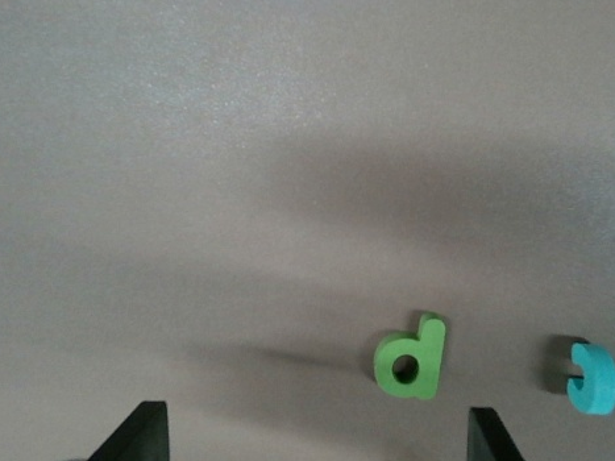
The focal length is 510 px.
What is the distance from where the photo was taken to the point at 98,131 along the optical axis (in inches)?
7.77

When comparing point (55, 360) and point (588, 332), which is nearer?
point (588, 332)

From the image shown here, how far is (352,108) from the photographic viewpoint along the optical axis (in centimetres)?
18.5

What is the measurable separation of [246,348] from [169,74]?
0.108 metres

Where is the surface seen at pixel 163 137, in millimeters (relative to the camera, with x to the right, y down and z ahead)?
(-53, -34, 195)

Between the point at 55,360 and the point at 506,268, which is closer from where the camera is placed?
the point at 506,268

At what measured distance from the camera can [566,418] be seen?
0.195 meters

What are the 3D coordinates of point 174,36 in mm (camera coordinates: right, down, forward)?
(-47, -70, 188)

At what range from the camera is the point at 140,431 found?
0.138 meters

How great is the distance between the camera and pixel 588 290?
0.611 feet

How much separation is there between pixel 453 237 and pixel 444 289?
20mm

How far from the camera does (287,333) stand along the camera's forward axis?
202 mm

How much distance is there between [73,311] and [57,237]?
0.030m

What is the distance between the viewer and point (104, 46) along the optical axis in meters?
0.192

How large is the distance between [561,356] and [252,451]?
131 mm

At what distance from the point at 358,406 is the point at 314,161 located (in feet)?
0.326

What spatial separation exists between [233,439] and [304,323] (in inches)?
2.33

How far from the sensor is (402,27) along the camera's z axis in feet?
0.587

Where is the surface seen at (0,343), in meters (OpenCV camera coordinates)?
(-0.124, 0.046, 0.216)

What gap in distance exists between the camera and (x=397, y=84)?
7.18 inches
